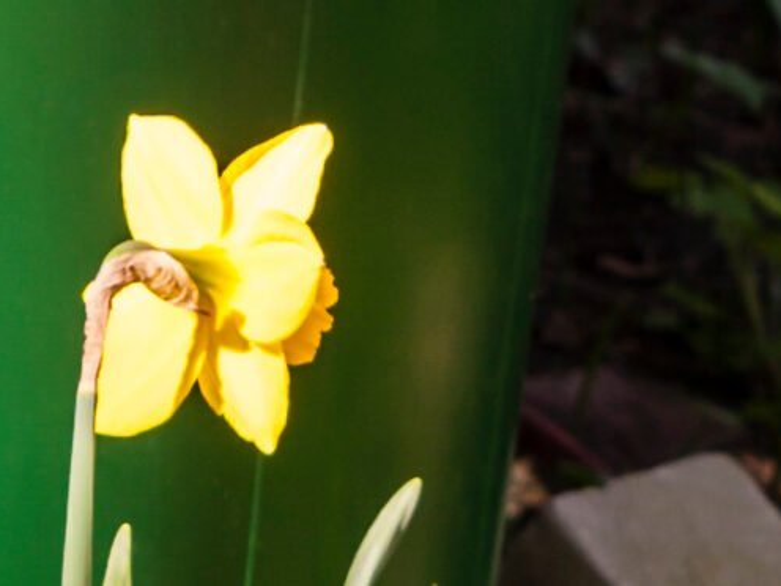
am i right that the point at x=418, y=181 is further from camera than the yellow daffodil flower at pixel x=224, y=268
A) Yes B) No
-> A
So how far away from us is the point at x=378, y=27 in this picture?
A) 194 mm B) 932 mm C) 426 mm
-> B
Camera distance of the point at x=315, y=33?
A) 1591 mm B) 920 mm
-> B
From the camera, how far is the point at x=32, y=221?
A) 912 mm B) 1806 mm
-> A
